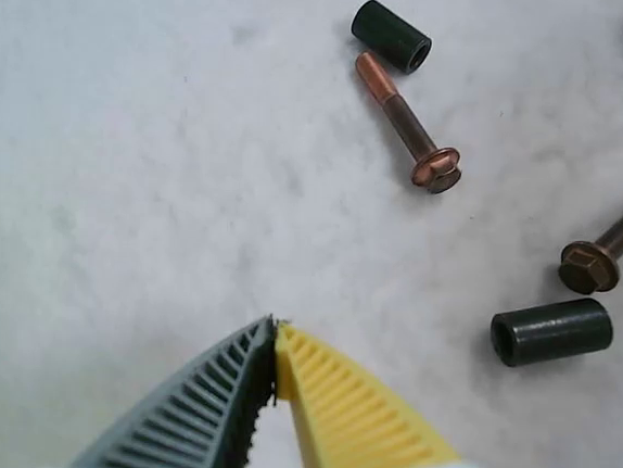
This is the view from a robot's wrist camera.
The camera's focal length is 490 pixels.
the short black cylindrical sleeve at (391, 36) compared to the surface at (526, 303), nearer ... The surface at (526, 303)
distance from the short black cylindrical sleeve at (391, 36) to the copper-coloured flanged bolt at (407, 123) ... 5.0 centimetres
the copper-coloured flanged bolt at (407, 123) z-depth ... 21.6 centimetres
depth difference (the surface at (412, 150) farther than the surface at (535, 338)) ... 3.7 centimetres
